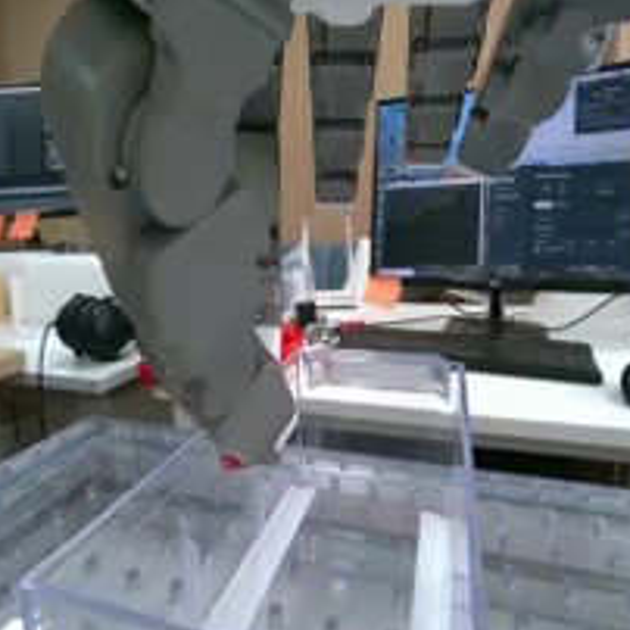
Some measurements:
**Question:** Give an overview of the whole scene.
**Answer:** Large grey mechanical fingers hang down from the top of the view above transparent plastic boxes. Behind them are white desks with a lit monitor, a dark keyboard and a black rounded object with a cable. Orange sticky notes and some wooden panelling are also visible in the background.

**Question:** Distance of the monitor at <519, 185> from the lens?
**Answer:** The scene depth at the monitor at <519, 185> is 85.9 centimetres.

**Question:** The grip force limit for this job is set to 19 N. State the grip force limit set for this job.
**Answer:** The grip force limit is 19 N.

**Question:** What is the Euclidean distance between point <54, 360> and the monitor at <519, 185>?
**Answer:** A straight line from point <54, 360> to the monitor at <519, 185> would be 96.2 centimetres long.

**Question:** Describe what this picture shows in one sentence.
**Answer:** Grey robotic fingers reach over clear plastic containers, with a desk and computer screens behind them.

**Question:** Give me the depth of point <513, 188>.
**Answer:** Relative to the camera, point <513, 188> sits at a depth of 86.4 centimetres.

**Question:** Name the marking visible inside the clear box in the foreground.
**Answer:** White strips

